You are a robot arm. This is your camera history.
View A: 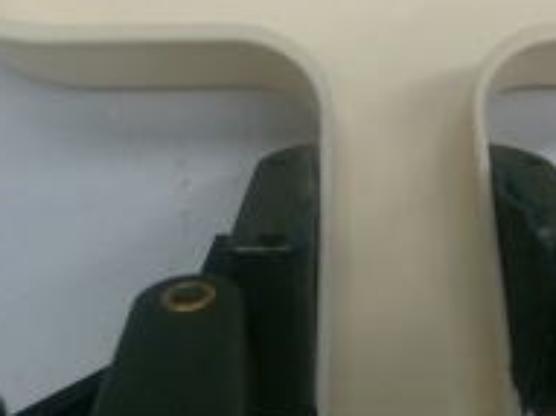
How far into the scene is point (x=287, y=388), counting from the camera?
7.7 cm

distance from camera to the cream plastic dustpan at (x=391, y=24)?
11.5 cm

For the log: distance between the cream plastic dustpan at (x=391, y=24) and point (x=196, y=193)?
4.7 cm

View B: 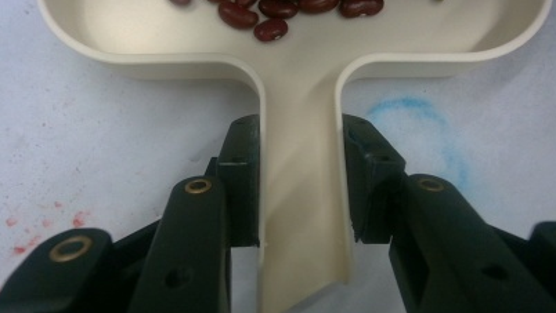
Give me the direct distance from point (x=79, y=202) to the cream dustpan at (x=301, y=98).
9.5 cm

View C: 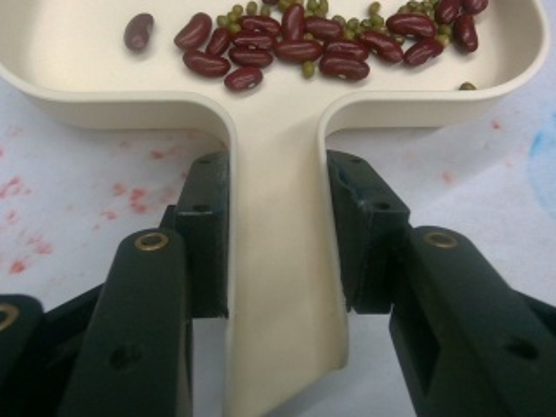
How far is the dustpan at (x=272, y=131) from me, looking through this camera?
11.0 cm

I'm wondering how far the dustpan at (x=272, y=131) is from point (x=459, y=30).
7.6 cm

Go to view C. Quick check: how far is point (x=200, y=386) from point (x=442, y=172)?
10.5 cm

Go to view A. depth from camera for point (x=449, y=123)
10.6 cm

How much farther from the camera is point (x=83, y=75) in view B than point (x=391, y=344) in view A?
2.9 cm

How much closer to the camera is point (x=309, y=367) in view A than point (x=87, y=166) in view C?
4.9 cm

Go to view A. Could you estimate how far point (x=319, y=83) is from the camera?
9.6 cm

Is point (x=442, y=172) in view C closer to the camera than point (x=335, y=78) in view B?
no

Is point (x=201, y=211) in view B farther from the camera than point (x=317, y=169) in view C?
no

